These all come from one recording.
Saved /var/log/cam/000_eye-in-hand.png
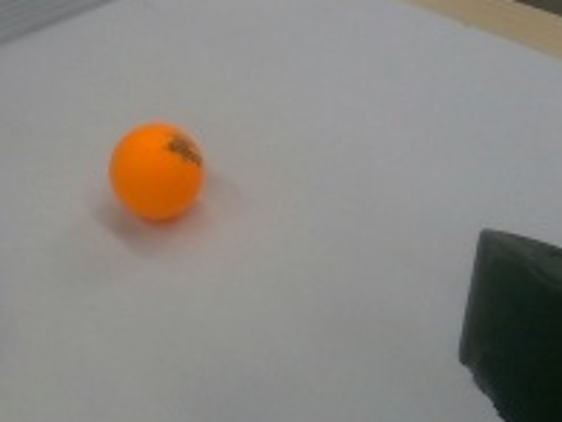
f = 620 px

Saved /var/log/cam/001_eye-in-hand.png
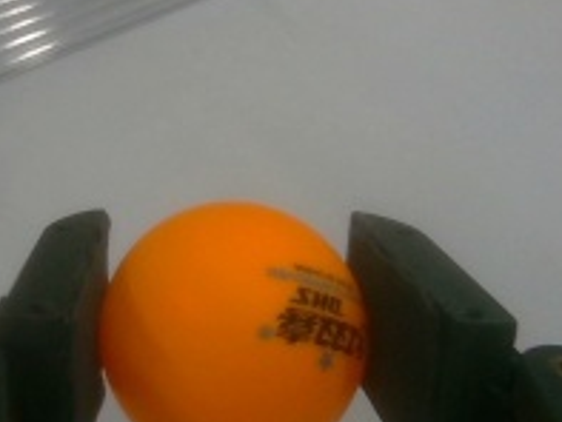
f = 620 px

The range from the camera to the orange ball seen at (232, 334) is 6.6 cm.
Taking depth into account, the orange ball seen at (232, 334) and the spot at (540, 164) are 18.5 cm apart.
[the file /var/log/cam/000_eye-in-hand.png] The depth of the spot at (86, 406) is 20.2 cm.
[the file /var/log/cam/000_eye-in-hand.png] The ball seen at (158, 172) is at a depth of 24.1 cm.
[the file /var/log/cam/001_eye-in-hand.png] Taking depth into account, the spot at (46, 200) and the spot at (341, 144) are 10.2 cm apart.
